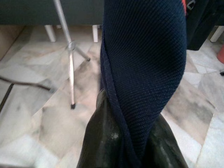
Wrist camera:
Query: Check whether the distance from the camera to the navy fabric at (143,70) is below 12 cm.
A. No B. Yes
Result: B.
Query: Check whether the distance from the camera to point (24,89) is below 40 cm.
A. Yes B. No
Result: B.
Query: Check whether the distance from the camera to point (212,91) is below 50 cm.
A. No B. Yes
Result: A.
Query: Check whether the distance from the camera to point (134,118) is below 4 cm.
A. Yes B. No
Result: B.
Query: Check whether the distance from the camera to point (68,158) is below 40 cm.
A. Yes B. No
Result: B.
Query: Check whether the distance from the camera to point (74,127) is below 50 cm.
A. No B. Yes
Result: A.
